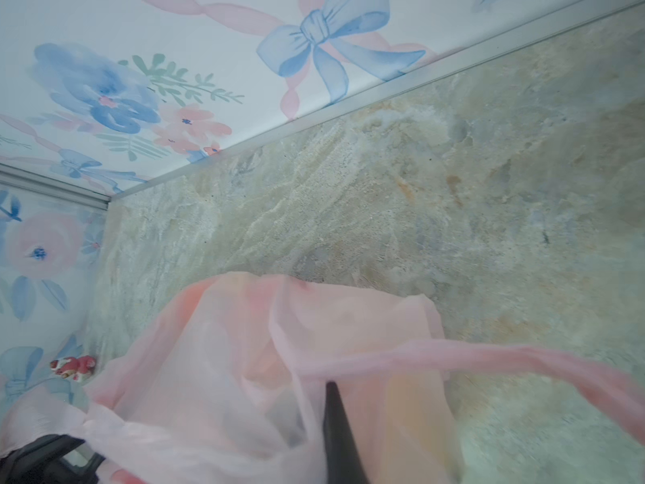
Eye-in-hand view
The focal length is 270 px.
How far into the scene is pixel (x=175, y=274), counting from the camera, in inches? Roughly is fine. Return JSON.
=> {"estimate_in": 18}
How far into the scene is pixel (x=554, y=322), counting from the camera, in inches? Roughly is fine. Return JSON.
=> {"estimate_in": 8}
How far into the scene is pixel (x=638, y=182), counting from the camera, in inches? Roughly is fine. Return JSON.
=> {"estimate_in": 7}
How far into the scene is pixel (x=574, y=409), counting from the camera, in inches? Roughly is fine. Return JSON.
=> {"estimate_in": 7}
How far into the scene is pixel (x=145, y=204), counting from the camera, in inches? Roughly is fine. Return JSON.
=> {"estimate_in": 22}
How far into the scene is pixel (x=427, y=286), counting from the camera, in inches? Roughly is fine. Return JSON.
=> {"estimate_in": 10}
What's the depth to pixel (x=1, y=152), in inches? Roughly is fine. Return JSON.
=> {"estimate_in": 20}
Let me check the distance from pixel (x=427, y=286) to pixel (x=554, y=322). Use inches. Roughly is fine. Return JSON.
=> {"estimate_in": 3}
